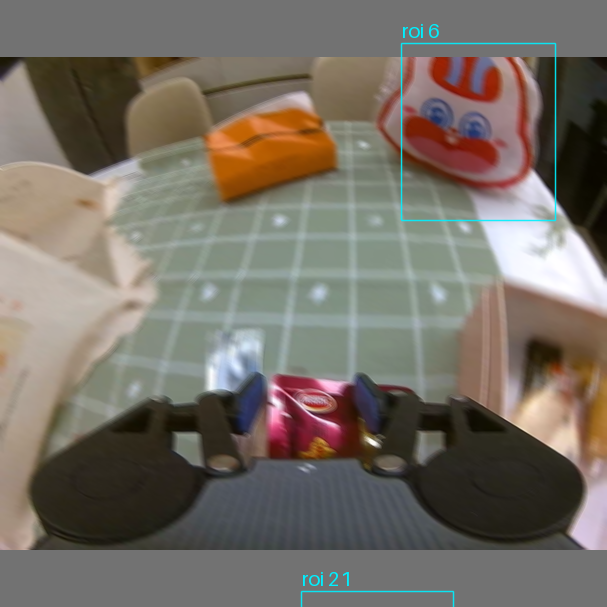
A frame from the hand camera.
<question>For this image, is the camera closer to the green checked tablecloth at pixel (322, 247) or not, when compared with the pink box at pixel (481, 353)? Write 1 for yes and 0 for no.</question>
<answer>0</answer>
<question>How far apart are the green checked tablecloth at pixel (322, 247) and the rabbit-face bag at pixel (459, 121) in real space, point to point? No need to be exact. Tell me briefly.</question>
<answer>I get 0.23 meters.</answer>
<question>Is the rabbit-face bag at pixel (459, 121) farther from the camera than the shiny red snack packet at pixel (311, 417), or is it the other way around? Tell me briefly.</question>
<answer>The rabbit-face bag sits farther back.</answer>
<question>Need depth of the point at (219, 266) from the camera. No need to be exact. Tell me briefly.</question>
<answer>0.26 meters from the camera.</answer>
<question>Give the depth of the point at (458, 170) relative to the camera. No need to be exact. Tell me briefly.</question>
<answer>0.28 meters.</answer>
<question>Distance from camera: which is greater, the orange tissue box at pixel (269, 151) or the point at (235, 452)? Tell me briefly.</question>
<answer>Farther: the orange tissue box at pixel (269, 151)</answer>
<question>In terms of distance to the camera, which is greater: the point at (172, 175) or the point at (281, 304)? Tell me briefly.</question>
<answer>It's the point at (172, 175).</answer>
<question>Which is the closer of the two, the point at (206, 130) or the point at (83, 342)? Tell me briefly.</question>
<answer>Looks like the point at (83, 342).</answer>
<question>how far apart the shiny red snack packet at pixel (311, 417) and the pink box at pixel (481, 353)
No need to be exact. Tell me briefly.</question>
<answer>Somewhere around 0.11 meters.</answer>
